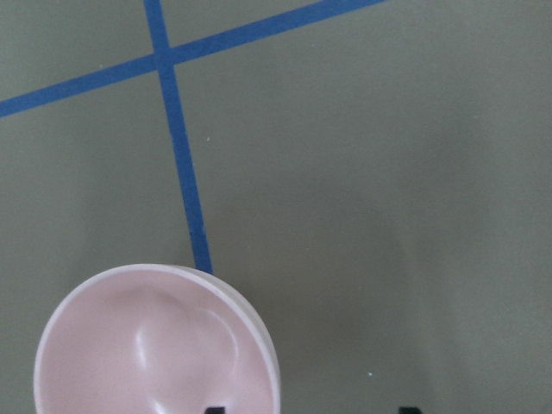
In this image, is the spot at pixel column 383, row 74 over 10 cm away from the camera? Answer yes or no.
Yes
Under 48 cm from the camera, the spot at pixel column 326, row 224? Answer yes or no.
Yes
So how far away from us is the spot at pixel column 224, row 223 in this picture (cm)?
22.9 cm
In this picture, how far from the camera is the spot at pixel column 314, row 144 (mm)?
218 mm
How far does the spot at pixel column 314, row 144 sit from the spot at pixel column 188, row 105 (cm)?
7.7 cm
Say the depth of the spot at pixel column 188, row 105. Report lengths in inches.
9.1 in
